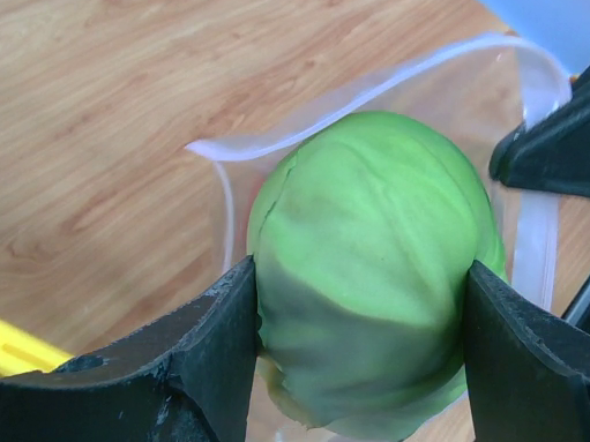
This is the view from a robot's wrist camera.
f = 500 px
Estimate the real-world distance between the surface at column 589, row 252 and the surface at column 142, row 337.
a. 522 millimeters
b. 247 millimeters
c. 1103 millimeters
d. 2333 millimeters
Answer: a. 522 millimeters
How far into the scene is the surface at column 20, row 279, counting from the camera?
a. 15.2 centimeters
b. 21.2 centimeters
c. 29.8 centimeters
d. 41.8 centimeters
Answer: d. 41.8 centimeters
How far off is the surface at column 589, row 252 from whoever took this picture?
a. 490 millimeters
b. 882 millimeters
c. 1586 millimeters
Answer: a. 490 millimeters
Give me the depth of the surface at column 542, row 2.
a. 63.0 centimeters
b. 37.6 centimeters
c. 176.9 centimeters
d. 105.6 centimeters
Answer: a. 63.0 centimeters
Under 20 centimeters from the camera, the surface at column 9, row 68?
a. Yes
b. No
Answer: b. No
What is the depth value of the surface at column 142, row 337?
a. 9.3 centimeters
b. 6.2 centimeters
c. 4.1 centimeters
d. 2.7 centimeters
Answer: a. 9.3 centimeters
